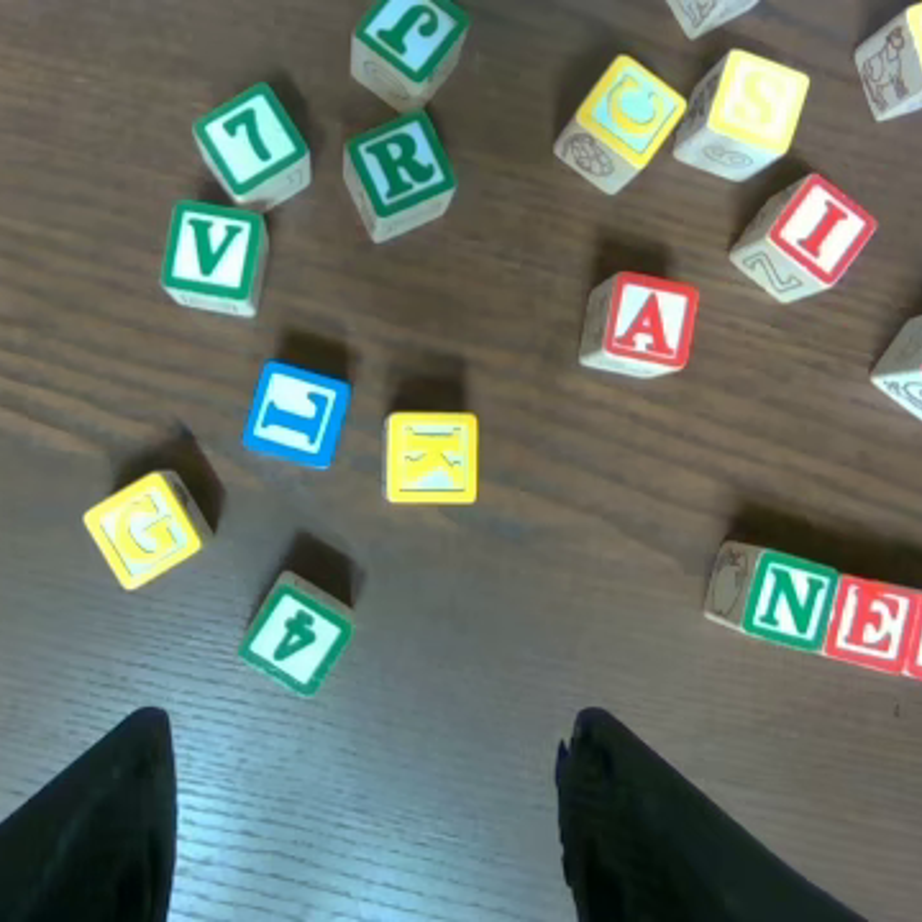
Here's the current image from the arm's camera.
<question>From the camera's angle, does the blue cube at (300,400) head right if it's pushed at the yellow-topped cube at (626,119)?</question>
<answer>yes</answer>
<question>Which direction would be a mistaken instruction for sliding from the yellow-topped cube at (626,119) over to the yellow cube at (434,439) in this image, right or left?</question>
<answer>right</answer>
